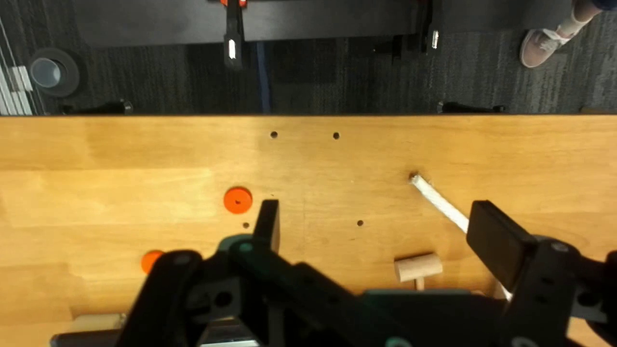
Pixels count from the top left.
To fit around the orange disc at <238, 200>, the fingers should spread 3.8 centimeters.
